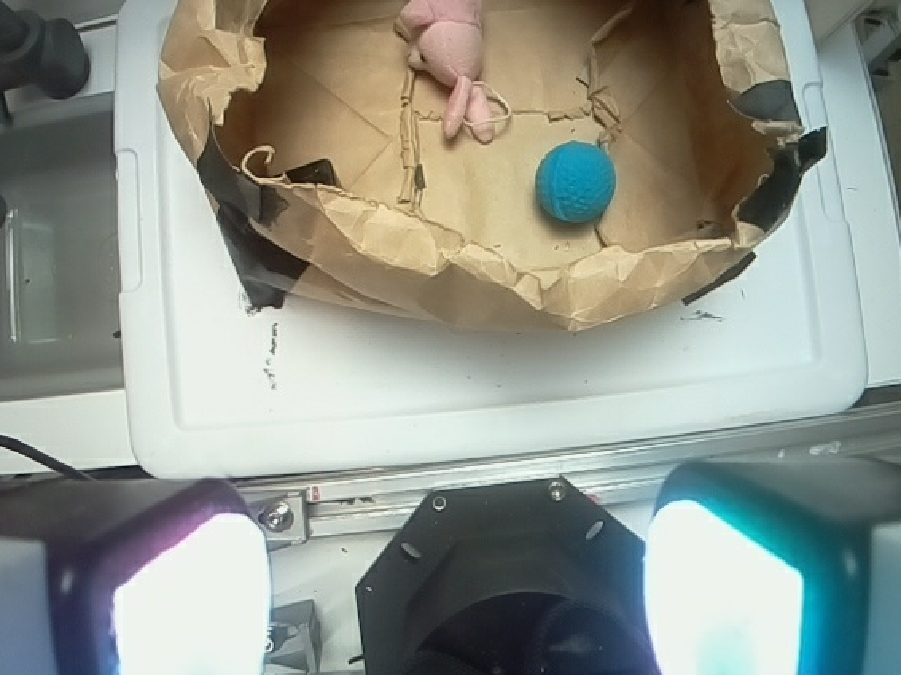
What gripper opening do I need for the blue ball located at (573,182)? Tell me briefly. Looks like 1.6 in.
